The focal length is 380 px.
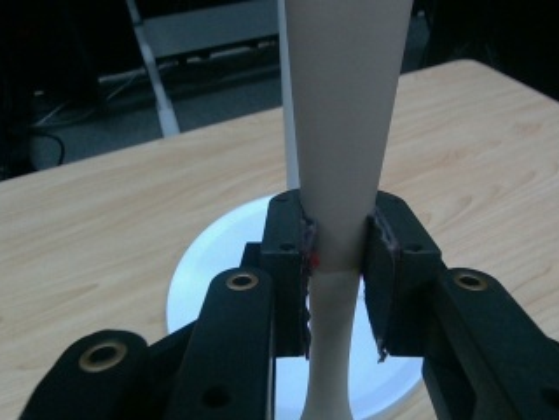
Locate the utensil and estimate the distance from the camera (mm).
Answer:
[348,105], 70 mm

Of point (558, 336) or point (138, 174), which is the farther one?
point (138, 174)

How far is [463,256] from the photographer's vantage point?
0.309m

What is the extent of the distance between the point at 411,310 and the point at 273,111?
44.6 cm

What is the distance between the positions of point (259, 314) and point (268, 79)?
185.1 cm

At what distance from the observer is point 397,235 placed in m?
0.081

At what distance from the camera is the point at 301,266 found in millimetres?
78

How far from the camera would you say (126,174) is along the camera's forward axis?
16.59 inches

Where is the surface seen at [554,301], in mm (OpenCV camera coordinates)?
(207, 69, 273)

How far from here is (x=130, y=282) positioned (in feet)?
1.047

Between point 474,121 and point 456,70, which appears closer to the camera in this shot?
point 474,121

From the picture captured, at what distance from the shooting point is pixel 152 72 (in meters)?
1.519

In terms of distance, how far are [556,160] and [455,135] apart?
0.106 metres

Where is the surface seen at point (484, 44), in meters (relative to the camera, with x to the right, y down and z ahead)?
(0.719, -0.579, 1.282)

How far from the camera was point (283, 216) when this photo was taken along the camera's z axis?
0.297 feet

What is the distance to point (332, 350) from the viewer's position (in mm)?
121

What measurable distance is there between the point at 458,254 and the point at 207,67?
1.850 m

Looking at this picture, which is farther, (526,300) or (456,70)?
(456,70)
